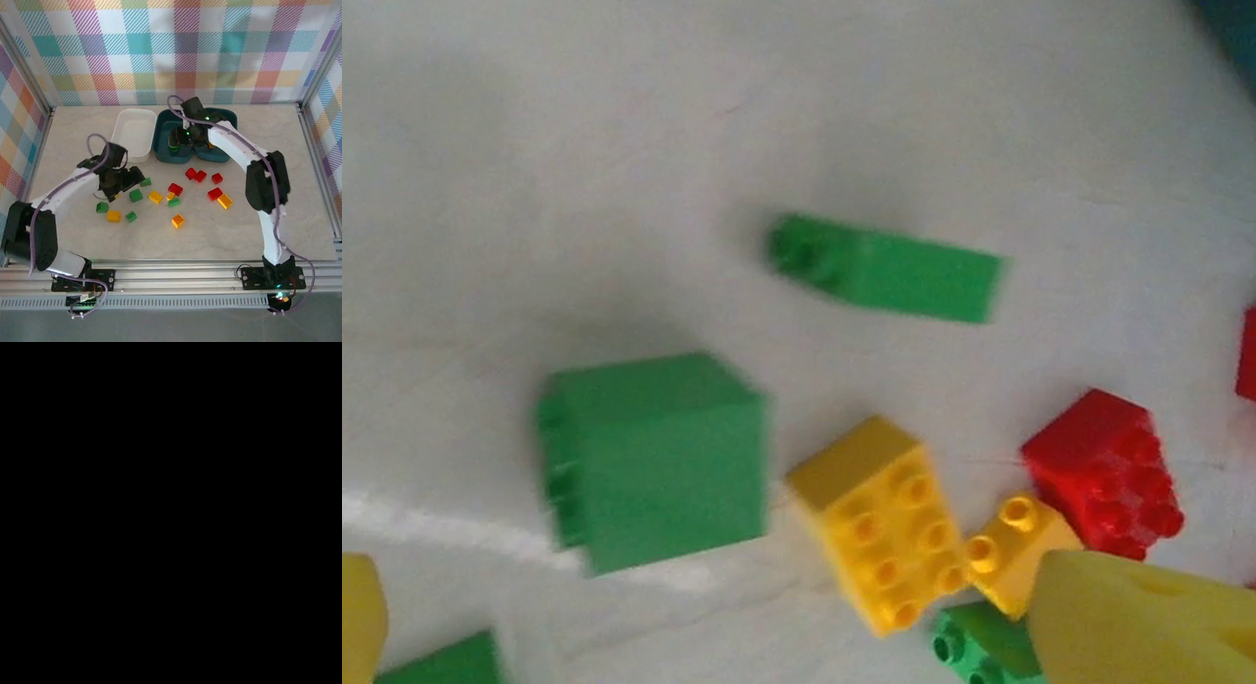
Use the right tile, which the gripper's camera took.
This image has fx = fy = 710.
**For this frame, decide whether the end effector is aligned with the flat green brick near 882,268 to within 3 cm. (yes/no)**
No.

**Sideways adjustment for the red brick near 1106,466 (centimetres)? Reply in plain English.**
The sideways correction needed to align the end effector with the red brick near 1106,466 is 11.4 cm to the right.

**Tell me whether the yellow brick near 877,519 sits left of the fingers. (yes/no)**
No.

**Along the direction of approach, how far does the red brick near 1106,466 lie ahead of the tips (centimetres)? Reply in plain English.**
In the gripper's forward direction, the gap from the tips to the red brick near 1106,466 measures 9.1 cm.

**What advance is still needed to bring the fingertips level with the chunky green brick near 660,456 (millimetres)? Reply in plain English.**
The chunky green brick near 660,456 lies ahead of the gripper tips, along the gripper axis, by 41 mm.

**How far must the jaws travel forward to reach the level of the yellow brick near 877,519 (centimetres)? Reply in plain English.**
The along-axis distance from the fingertips to the yellow brick near 877,519 works out to 6.2 cm.

